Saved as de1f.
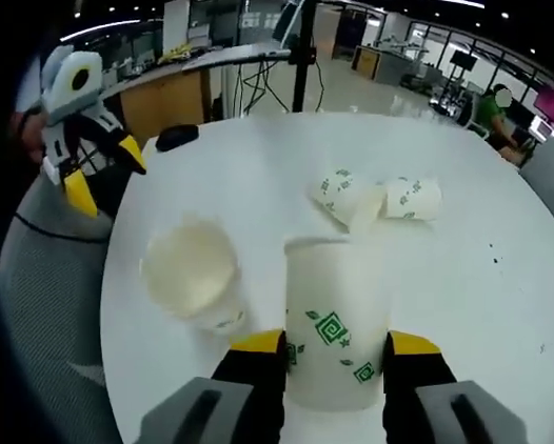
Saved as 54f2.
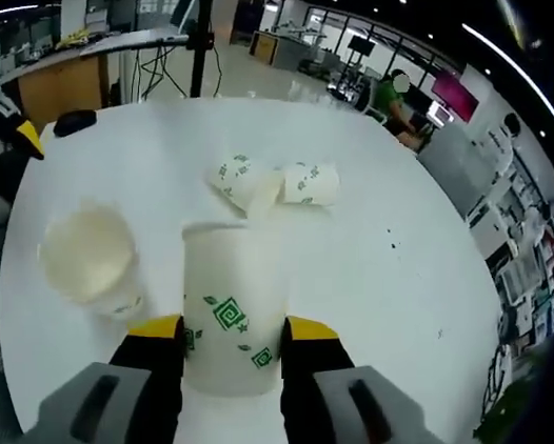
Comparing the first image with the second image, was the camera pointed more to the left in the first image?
Yes.
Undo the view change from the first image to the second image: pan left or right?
Left.
